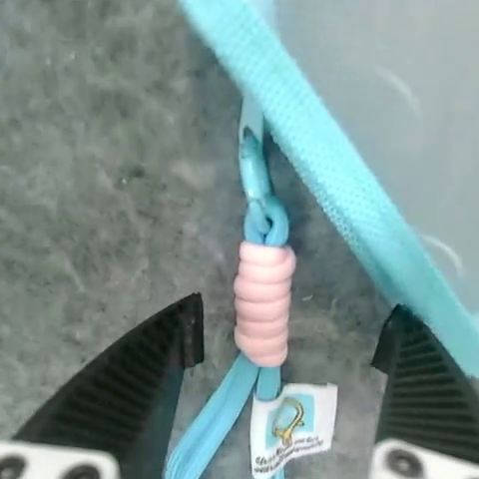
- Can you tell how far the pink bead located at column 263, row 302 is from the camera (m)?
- Approx. 0.12 m
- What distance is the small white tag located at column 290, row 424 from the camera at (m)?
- Approx. 0.15 m
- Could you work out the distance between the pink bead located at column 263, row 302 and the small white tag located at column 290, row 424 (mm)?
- Approx. 53 mm
